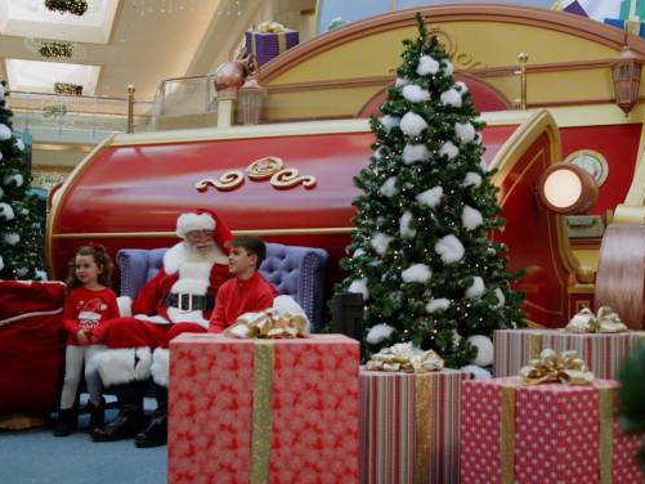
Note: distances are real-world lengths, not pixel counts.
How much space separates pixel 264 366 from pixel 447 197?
75.1 inches

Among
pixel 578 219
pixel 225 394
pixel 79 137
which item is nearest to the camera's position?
pixel 225 394

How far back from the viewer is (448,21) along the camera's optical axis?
753cm

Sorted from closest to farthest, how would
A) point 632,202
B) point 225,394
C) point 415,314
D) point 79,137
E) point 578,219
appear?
point 225,394 → point 415,314 → point 632,202 → point 578,219 → point 79,137

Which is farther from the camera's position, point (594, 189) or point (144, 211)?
point (144, 211)

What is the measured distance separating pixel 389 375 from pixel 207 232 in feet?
8.00

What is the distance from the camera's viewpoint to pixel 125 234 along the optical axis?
21.5ft

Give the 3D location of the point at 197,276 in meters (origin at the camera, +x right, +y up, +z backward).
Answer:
(-0.71, -0.19, -5.48)

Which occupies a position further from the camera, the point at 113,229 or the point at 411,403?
the point at 113,229

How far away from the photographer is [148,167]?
6854 mm

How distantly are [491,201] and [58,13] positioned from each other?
23.2 metres

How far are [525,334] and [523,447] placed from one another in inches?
36.0

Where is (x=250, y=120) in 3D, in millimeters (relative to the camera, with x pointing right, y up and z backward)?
(-569, 960, -7581)

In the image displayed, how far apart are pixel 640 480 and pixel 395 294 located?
1758mm

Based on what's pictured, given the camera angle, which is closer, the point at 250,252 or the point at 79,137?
the point at 250,252

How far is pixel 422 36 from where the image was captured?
194 inches

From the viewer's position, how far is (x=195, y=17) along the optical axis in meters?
25.5

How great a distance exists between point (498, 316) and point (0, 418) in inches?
107

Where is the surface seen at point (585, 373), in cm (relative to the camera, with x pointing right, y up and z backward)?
(82, -41, -297)

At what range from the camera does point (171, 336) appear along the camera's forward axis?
4.99 m

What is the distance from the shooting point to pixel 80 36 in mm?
27118

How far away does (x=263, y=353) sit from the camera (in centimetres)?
301

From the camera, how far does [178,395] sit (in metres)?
3.00
